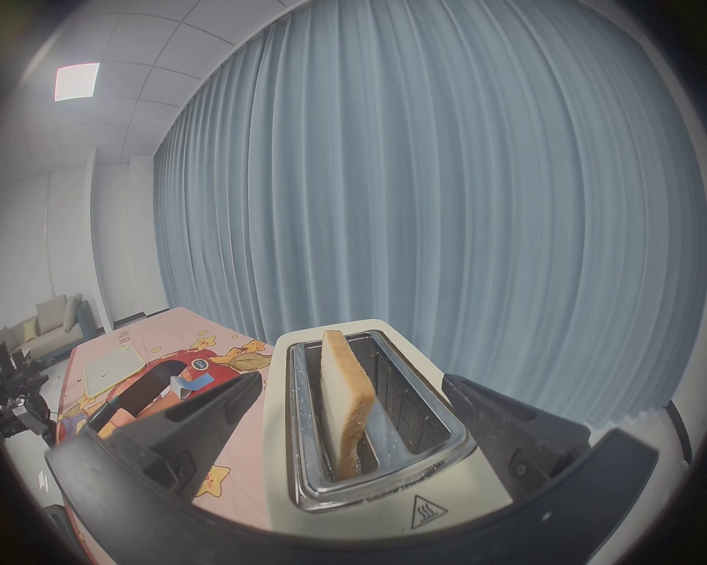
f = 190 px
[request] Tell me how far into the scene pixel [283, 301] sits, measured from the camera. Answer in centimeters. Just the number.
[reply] 108.8
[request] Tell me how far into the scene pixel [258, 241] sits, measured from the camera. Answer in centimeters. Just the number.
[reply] 105.2
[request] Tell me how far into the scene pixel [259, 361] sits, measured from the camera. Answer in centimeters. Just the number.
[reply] 39.7
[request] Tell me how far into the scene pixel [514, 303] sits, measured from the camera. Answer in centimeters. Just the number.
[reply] 62.2
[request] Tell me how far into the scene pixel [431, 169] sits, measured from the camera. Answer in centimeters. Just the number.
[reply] 62.7
